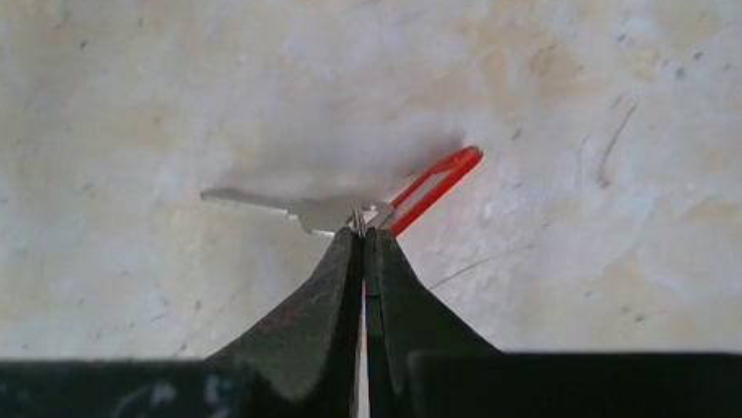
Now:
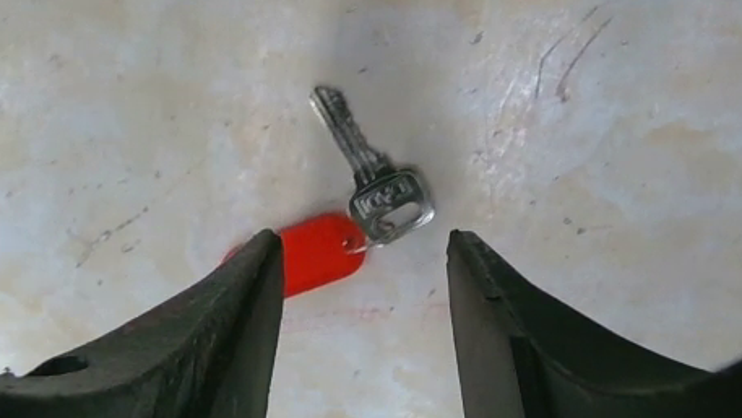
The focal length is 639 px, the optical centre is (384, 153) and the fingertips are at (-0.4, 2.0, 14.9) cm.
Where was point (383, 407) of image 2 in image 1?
out of view
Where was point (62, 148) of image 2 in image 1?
[91, 287]
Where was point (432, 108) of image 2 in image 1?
[482, 206]
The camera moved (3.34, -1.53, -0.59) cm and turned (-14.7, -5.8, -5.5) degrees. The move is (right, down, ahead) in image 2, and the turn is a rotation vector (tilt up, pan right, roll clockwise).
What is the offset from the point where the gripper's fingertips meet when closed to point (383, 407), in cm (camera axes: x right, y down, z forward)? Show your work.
Match in image 1: out of view, so can't triangulate
Depth: about 21.8 cm
Right of the camera = (x - centre x) * depth / focal length = (383 - 384) * 21.8 / 639 = 0.0 cm
Down from the camera = (y - centre y) * depth / focal length = (407 - 153) * 21.8 / 639 = 8.7 cm
Offset = (right, down, depth) - fingertips = (0.0, 8.7, 21.8) - (-0.4, 2.0, 14.9) = (0.4, 6.7, 6.9) cm
Would closing now pinch that exact spot? no
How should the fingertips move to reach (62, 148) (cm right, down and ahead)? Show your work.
Match in image 1: (91, 287)
Lens distortion: small
Corrected for the turn = (91, 287) rotated by (14.7, 5.8, 5.5) degrees = (167, 95)
Shift in x = 167 - 62 = 105 px
Pixels from centre = 167 - 384 = -217 px
Depth = (focal length * move right - pixels from centre * move ahead) / shift = (639 * 3.34 - (-217) * (-0.59)) / 105 = (2134.26 - 128.03) / 105 = 2006.23 / 105 = 19.1 cm
Right of the camera = (x - centre x) * depth / focal length = (62 - 384) * 19.1 / 639 = -9.6 cm
Down from the camera = (y - centre y) * depth / focal length = (148 - 153) * 19.1 / 639 = -0.1 cm
Offset = (right, down, depth) - fingertips = (-9.6, -0.1, 19.1) - (-0.4, 2.0, 14.9) = (-9.2, -2.1, 4.2) cm
Would closing now pinch that exact spot? no
